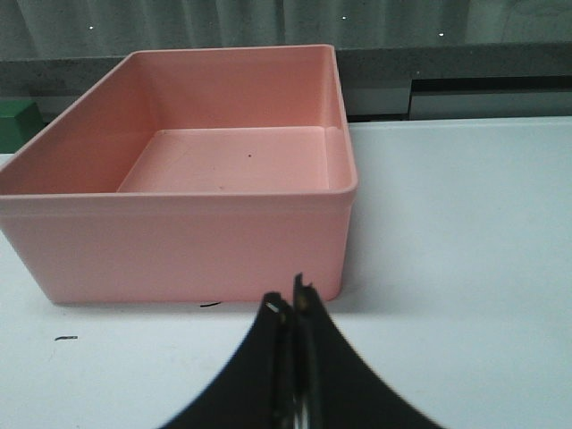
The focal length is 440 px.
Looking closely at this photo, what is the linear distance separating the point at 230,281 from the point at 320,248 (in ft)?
0.230

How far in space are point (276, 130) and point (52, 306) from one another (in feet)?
1.078

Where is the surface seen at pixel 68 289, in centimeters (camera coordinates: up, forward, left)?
(-6.1, 32.1, 15.5)

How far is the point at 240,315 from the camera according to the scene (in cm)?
31.6

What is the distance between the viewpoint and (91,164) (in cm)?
41.4

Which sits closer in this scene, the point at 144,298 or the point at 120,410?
the point at 120,410

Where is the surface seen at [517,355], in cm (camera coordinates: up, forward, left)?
(-9.6, 28.2, -14.8)

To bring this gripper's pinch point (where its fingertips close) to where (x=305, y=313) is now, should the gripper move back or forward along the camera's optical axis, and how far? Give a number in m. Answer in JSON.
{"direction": "back", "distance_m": 0.019}

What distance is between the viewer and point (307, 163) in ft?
1.617

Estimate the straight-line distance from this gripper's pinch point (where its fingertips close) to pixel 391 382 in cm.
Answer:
18.3

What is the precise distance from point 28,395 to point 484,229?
1.198 feet

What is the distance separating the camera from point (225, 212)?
27.0 cm

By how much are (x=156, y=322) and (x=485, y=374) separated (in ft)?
0.720

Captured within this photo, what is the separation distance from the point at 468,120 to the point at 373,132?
0.126 m

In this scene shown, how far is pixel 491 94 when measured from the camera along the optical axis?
56.2cm

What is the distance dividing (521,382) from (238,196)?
0.667 ft

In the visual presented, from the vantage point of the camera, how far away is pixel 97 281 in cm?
31.4

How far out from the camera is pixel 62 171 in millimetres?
368

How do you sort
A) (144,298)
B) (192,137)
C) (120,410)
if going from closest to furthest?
(120,410)
(144,298)
(192,137)

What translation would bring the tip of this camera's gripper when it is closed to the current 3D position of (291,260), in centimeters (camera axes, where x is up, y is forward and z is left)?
(-0.6, 17.8, -0.3)

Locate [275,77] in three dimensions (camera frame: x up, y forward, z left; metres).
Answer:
(0.153, 0.533, 0.009)

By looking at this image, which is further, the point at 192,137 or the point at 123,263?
the point at 192,137

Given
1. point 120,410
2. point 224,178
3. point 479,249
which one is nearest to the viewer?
point 120,410

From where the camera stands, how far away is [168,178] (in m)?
0.479

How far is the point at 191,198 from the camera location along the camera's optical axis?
0.867 feet

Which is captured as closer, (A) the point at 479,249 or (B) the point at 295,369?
(B) the point at 295,369

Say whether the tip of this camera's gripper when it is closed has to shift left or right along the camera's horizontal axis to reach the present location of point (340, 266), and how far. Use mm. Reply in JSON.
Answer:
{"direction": "right", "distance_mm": 37}
